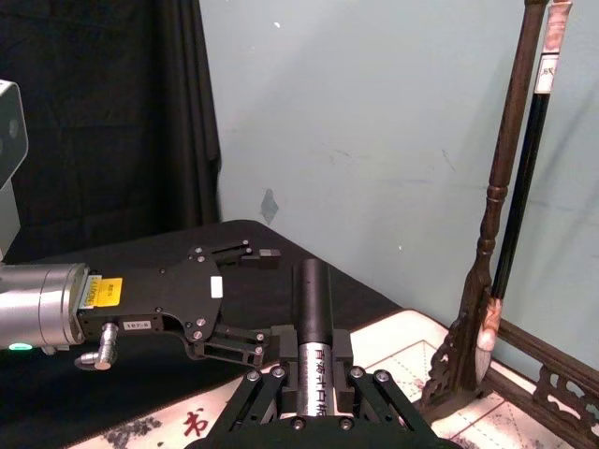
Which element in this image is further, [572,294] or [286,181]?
[286,181]

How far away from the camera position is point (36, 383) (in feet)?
1.09

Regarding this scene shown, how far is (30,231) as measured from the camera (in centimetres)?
67.9

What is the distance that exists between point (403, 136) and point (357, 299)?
8.50 inches

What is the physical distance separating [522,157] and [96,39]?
74.7cm

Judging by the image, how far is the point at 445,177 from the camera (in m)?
0.42

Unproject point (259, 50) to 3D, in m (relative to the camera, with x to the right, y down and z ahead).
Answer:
(-0.070, -0.306, 0.636)

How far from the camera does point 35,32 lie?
0.62 m

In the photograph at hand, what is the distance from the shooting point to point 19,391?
326 mm

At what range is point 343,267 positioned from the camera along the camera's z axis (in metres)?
0.57

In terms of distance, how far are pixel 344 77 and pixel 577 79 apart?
273mm

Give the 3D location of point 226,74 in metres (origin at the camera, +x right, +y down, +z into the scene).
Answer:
(-0.150, -0.307, 0.741)

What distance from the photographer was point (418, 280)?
18.51 inches

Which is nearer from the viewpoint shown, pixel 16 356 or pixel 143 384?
pixel 143 384

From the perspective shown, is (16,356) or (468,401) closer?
(468,401)

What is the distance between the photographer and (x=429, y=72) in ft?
1.33

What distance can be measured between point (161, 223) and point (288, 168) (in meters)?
0.37

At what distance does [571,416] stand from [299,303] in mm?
217

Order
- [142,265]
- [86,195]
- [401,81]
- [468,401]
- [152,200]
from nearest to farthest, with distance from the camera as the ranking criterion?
1. [468,401]
2. [401,81]
3. [142,265]
4. [86,195]
5. [152,200]

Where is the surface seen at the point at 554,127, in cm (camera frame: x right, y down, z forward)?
(22.7, -8.7, 32.4)

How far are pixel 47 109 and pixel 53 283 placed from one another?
0.56 m

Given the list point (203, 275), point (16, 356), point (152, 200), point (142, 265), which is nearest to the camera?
point (203, 275)

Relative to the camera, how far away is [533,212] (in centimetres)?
34.9
